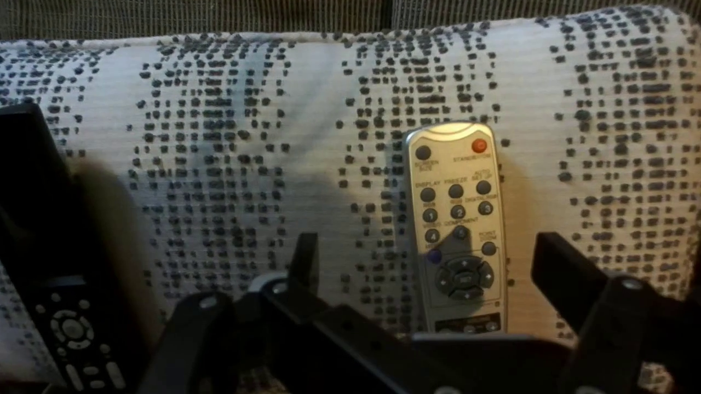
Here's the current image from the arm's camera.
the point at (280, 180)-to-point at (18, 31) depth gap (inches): 7.5
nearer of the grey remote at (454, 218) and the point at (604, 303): point at (604, 303)
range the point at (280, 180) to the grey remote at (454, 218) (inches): 3.8
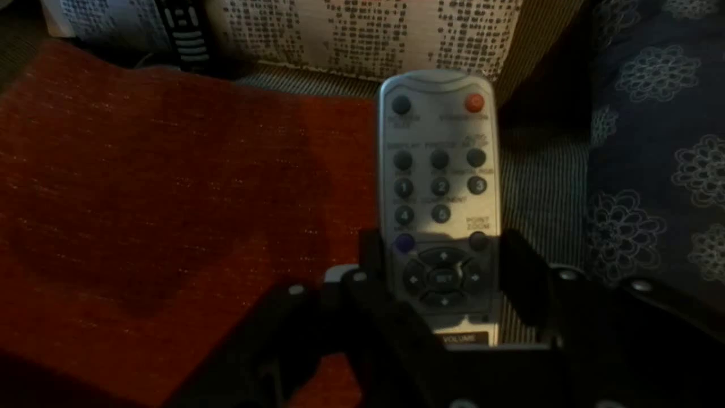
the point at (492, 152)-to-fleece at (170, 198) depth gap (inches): 8.1
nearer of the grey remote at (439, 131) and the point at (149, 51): grey remote at (439, 131)
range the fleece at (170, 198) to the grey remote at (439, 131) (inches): 11.3
